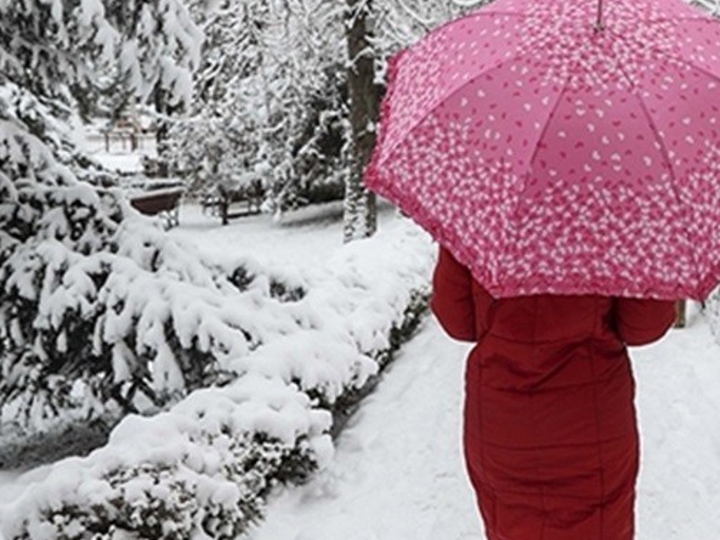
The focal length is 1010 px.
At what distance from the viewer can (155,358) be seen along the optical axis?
23.9 ft

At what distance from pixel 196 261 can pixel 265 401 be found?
242 centimetres

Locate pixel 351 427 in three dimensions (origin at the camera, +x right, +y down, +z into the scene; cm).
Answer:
(-5, 111, 717)

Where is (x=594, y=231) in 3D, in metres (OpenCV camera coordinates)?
(0.53, -0.09, 2.27)

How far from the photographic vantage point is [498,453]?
2749 mm

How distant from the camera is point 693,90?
2.39 m

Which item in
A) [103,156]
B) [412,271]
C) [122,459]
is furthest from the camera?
[103,156]

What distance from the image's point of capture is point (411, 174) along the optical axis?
260 centimetres

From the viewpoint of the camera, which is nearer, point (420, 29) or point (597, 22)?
point (597, 22)

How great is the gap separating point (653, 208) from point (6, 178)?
21.8 ft

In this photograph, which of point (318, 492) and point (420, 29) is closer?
point (318, 492)

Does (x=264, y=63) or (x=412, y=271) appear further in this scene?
(x=264, y=63)

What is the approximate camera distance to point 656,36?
2505mm

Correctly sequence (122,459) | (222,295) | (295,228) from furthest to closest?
1. (295,228)
2. (222,295)
3. (122,459)

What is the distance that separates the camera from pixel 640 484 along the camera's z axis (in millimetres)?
5461

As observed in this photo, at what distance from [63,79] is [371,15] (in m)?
8.19

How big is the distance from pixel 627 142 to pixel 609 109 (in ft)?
0.32

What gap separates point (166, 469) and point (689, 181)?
9.77ft

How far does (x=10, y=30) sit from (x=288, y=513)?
4181 millimetres

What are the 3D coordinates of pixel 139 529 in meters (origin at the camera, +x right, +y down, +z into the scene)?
(-0.88, 1.05, 4.20)

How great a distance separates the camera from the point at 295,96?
910 inches

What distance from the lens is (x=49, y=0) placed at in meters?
7.13

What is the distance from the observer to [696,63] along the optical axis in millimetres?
2433
